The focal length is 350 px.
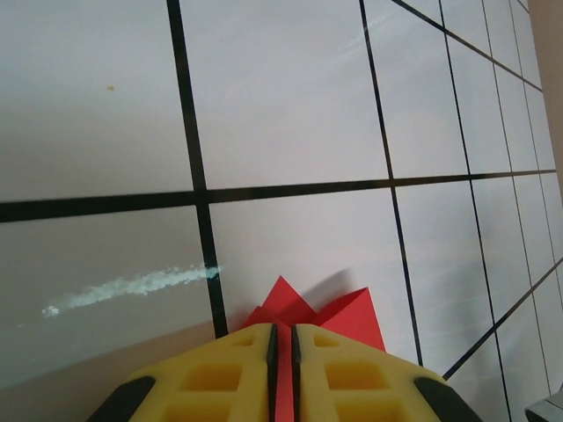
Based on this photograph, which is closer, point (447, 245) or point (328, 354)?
point (328, 354)

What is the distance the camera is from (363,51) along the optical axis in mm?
159

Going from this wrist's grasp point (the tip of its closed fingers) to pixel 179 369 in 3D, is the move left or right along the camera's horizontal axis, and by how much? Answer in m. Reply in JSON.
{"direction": "left", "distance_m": 0.021}

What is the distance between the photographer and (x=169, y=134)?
0.09 metres

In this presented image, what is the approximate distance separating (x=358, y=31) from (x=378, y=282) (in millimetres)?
113

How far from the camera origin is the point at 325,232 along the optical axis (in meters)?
0.13

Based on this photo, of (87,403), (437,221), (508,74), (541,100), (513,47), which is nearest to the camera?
(87,403)

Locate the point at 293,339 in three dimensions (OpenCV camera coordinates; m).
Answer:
(0.003, 0.031, 0.084)

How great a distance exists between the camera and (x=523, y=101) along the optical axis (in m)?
0.36

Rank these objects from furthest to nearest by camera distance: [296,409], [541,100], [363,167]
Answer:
[541,100] → [363,167] → [296,409]

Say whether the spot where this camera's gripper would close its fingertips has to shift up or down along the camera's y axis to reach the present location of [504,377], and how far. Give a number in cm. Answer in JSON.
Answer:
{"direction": "down", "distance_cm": 7.4}

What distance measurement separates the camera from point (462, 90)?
0.787 feet

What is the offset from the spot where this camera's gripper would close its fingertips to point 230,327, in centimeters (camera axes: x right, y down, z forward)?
(-1.5, -0.3, 0.2)

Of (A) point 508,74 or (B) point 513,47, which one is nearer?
(A) point 508,74

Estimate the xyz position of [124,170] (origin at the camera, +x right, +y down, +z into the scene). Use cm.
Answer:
(-3.7, -1.0, 8.2)

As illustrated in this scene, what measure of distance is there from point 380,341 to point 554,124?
472 millimetres

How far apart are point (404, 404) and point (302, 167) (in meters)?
0.08

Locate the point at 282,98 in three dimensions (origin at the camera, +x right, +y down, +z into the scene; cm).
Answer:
(0.1, -4.0, 12.0)

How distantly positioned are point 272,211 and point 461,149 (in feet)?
0.56

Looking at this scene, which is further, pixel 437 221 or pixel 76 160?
pixel 437 221

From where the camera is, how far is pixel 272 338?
0.268 feet

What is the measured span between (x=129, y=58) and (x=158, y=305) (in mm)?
61

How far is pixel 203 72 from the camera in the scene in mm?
100

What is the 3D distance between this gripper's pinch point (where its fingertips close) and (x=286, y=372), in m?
0.01

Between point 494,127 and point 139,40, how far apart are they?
0.28 m

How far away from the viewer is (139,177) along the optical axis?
84 mm

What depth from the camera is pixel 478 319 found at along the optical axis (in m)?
0.21
